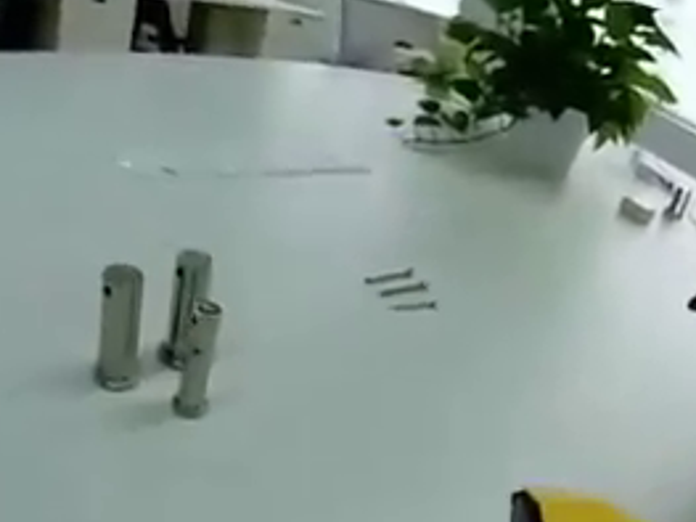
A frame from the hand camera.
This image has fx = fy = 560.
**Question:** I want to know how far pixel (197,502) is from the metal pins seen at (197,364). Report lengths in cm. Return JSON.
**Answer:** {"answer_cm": 6.5}

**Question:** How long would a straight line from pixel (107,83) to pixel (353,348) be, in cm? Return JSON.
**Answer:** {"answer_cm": 62.0}

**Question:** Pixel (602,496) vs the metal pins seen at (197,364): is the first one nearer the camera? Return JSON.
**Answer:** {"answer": false}

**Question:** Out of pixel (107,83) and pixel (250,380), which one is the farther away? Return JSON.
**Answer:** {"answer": "pixel (107,83)"}

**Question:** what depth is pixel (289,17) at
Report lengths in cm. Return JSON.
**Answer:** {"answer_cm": 304.8}

